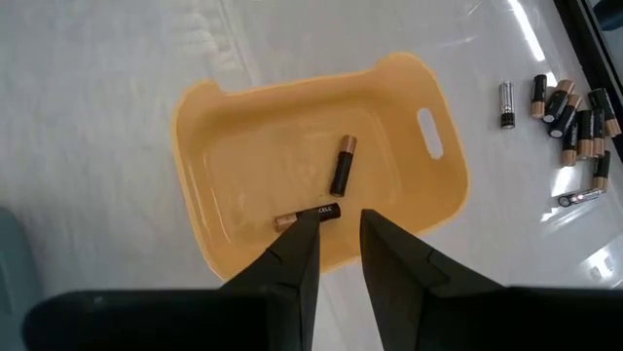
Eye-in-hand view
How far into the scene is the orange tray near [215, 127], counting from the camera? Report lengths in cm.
It's about 18.8 cm away.
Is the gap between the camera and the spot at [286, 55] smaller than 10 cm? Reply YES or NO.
NO
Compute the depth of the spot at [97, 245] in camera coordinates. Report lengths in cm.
That's 17.5 cm.
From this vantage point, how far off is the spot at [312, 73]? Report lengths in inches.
That's 9.2 in.
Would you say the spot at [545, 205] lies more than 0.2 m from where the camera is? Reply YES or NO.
YES
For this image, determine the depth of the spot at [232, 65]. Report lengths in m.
Its depth is about 0.217 m.
